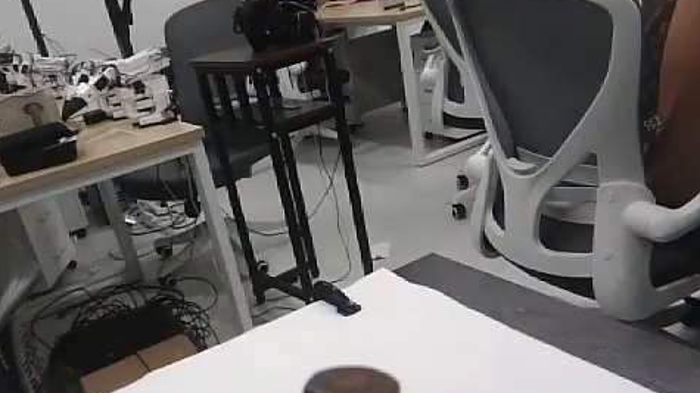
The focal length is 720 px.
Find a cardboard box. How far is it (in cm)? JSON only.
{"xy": [111, 377], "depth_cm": 189.0}
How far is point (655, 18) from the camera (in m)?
1.355
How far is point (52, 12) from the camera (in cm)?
389.2
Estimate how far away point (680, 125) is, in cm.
134.2
